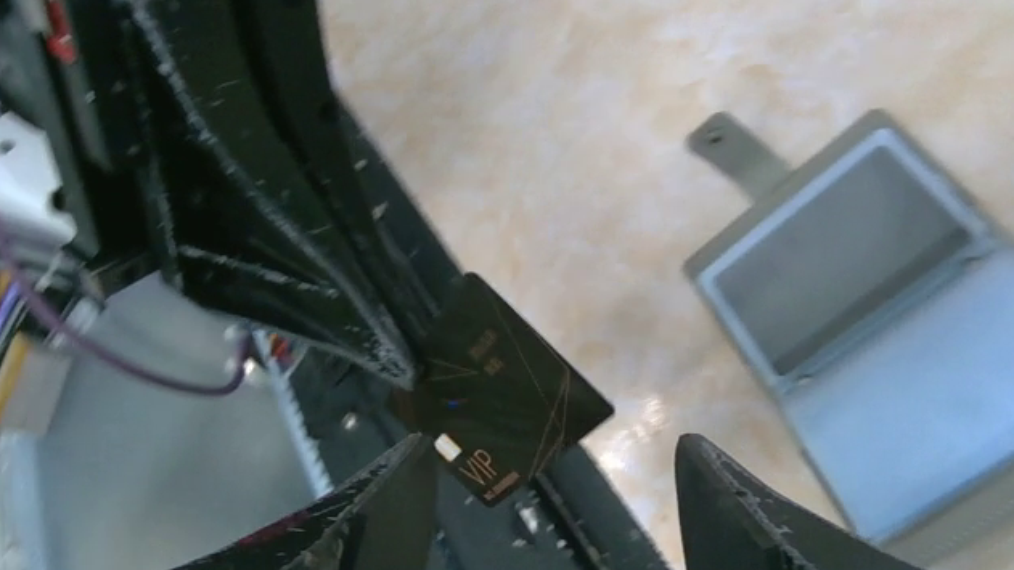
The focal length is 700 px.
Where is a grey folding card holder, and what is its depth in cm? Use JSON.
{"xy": [958, 386], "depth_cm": 22.6}
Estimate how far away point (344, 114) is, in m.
0.524
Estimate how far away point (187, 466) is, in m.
0.535
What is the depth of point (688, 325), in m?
0.313
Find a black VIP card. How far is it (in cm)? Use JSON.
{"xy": [505, 403], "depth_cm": 20.3}
